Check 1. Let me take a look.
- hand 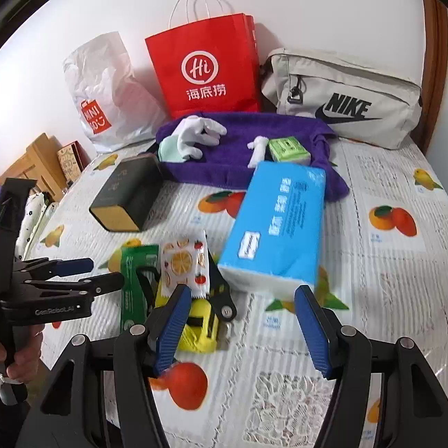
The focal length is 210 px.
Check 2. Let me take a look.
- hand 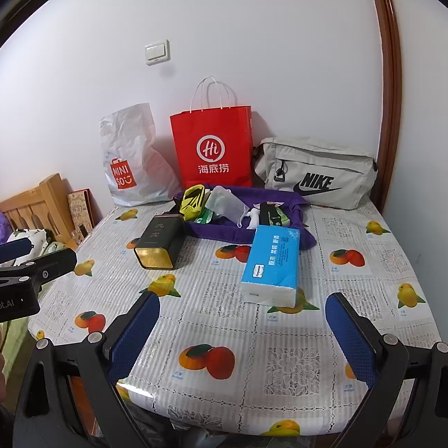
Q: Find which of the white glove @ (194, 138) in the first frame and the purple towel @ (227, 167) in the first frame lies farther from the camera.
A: The white glove.
